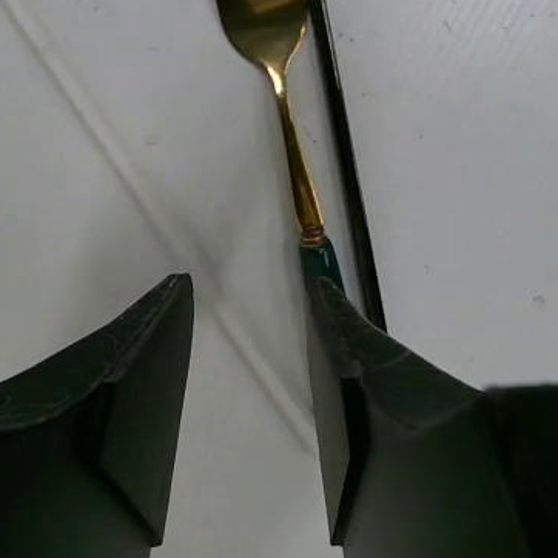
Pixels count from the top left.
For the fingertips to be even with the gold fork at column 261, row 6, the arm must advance 62 mm.
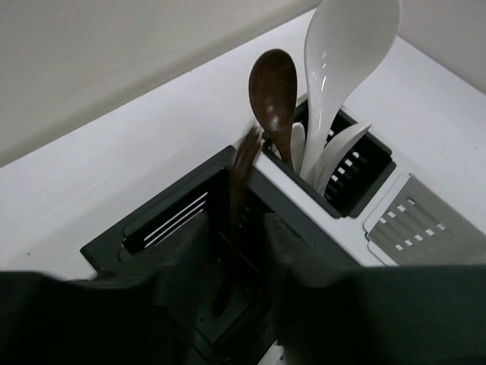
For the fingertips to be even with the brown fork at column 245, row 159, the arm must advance 46 mm.
